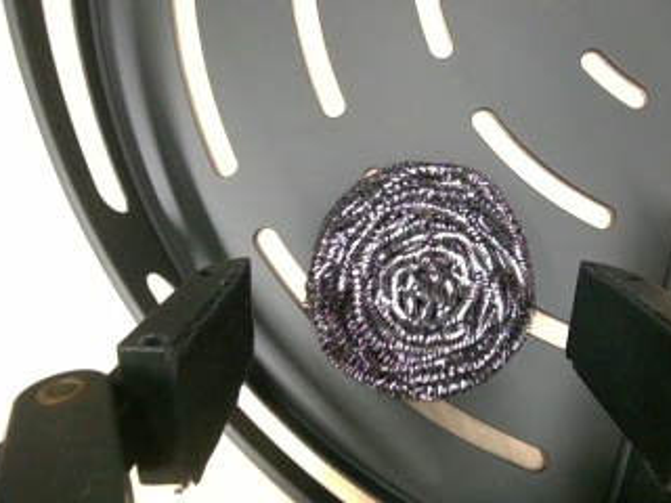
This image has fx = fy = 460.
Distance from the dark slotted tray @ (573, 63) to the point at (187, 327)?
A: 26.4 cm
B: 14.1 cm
B
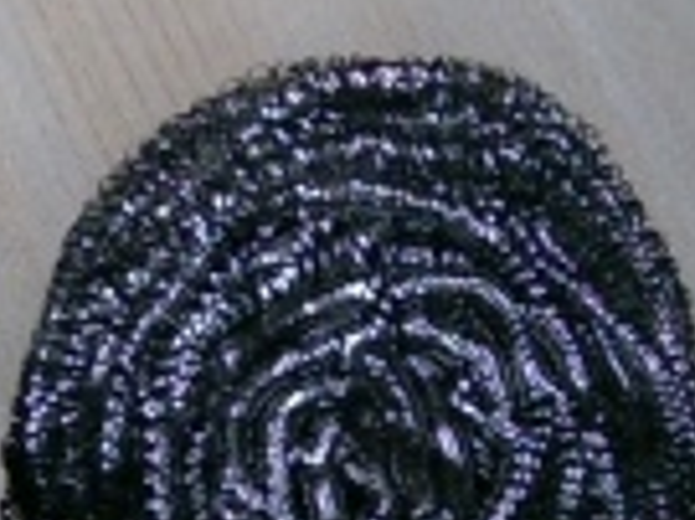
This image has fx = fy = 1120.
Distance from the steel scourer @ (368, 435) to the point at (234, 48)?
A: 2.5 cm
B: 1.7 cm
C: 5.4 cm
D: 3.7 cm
C
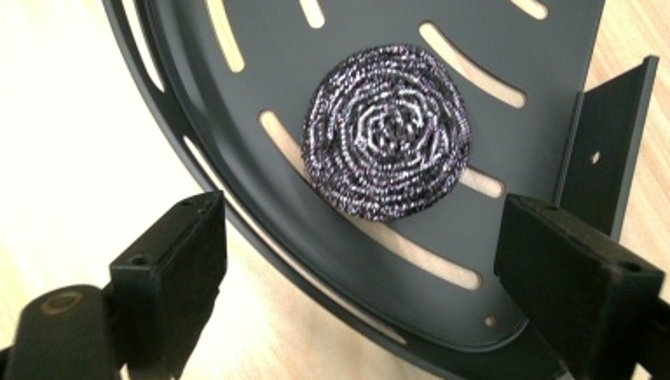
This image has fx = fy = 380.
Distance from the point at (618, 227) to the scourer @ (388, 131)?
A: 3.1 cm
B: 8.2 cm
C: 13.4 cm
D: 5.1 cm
B
